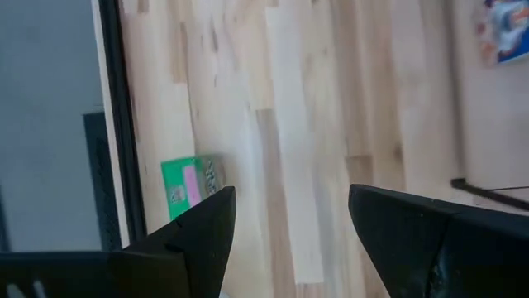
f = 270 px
From the tips of the fingers, how far is it to the green box at column 188, row 188? A rough figure will do. Reply in plain English. -> approx 21 centimetres
